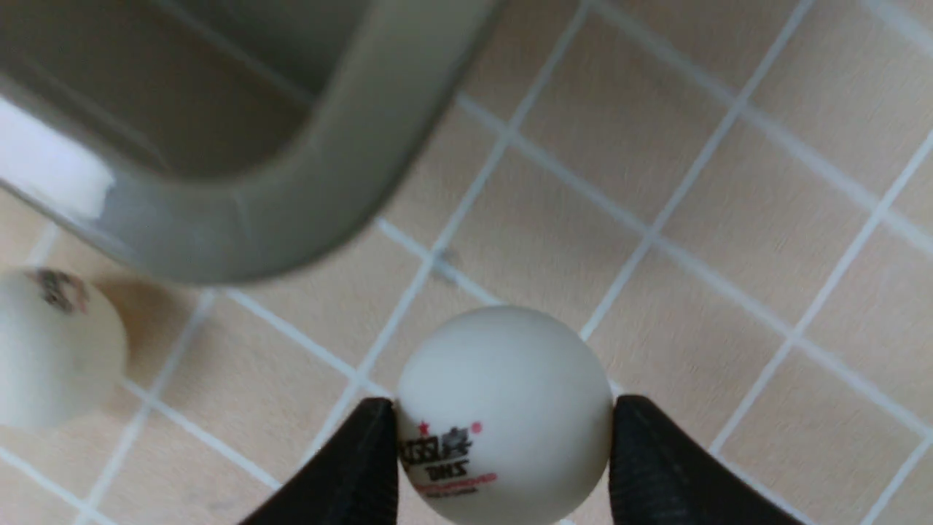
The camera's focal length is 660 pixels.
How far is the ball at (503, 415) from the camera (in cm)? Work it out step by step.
Actual size ≈ 3.5 cm
Edge pixels: (398, 415), (611, 415)
Apparent size = 611 - 398 = 213 px
Distance from the camera = focal length × actual size / apparent size = 660 × 3.5 / 213 = 10.8 cm
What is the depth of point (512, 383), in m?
0.102
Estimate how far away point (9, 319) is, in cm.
16.0
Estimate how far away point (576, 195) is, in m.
0.185
